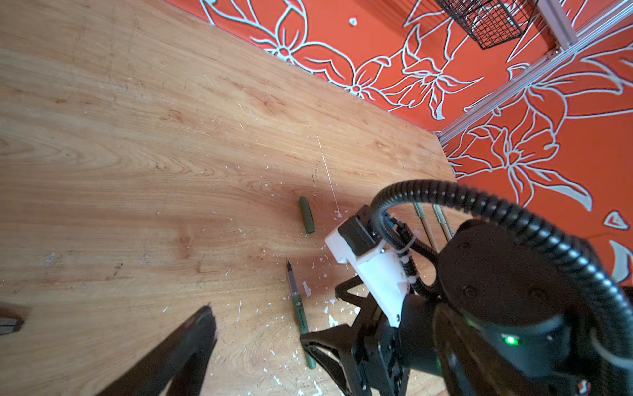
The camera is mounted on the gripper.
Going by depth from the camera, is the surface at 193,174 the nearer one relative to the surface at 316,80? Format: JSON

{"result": true}

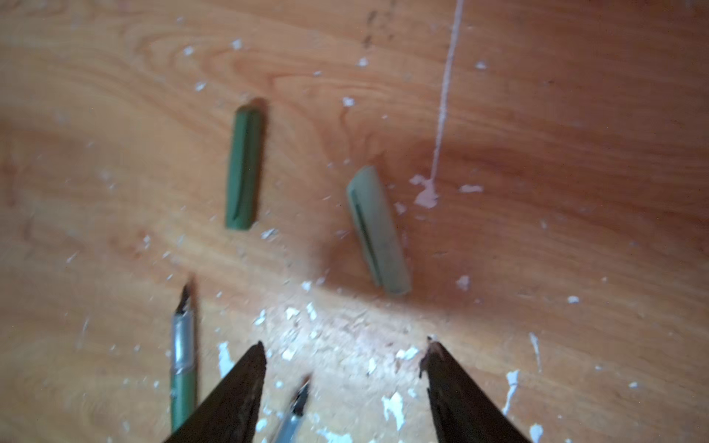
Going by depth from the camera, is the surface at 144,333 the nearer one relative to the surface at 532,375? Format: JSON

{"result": false}

